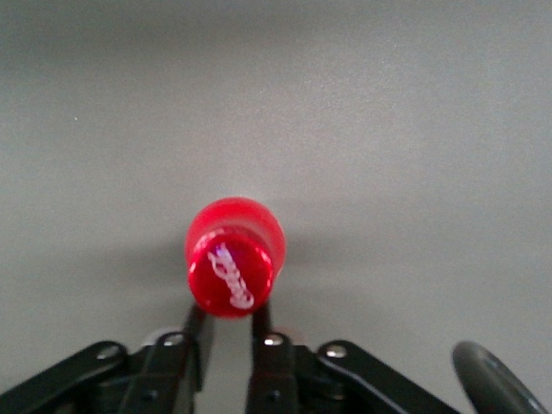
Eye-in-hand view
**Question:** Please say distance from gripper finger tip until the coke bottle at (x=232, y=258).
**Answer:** 27 millimeters

